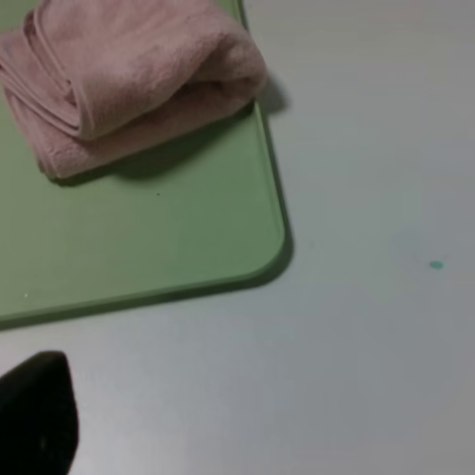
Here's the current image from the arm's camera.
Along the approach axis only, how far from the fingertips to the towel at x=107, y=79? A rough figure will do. Looks like 31 cm.
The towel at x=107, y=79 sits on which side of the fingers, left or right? I'd say left.
